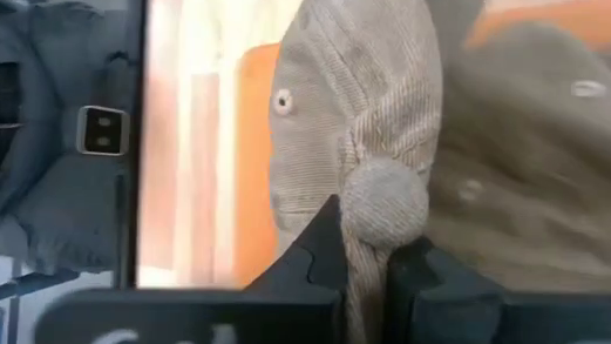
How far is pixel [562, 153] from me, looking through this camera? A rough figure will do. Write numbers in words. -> five inches
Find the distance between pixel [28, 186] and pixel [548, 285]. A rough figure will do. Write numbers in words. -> thirty-one inches
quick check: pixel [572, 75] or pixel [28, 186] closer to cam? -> pixel [572, 75]
